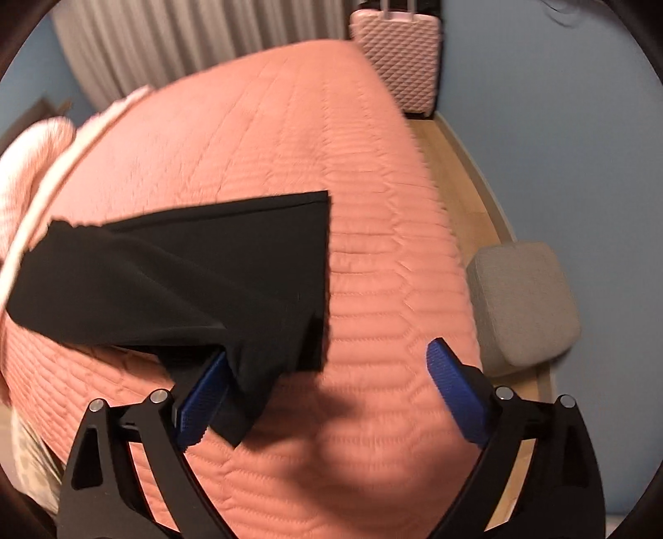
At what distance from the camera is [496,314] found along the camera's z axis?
0.478 metres

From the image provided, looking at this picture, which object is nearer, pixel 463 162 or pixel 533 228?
pixel 533 228

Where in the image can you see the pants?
(187, 278)

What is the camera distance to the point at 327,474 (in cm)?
11.0

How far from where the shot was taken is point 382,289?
0.166 metres

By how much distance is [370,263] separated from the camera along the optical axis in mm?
178

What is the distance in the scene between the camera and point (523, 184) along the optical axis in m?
0.683

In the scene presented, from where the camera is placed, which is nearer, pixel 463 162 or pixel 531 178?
pixel 531 178

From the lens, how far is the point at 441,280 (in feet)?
0.540

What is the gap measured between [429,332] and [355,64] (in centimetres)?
71.7

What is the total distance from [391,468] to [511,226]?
101.5 cm

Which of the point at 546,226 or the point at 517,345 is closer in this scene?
the point at 517,345

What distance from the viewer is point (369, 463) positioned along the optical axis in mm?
111

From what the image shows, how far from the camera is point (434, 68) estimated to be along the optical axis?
97.4 centimetres

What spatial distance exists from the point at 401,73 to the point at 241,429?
1528 mm

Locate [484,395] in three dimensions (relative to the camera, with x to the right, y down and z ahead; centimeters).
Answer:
(5.1, 4.1, 6.5)

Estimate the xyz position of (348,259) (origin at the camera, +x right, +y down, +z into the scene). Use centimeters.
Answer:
(1.3, -0.8, 18.1)

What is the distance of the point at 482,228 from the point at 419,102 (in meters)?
0.864
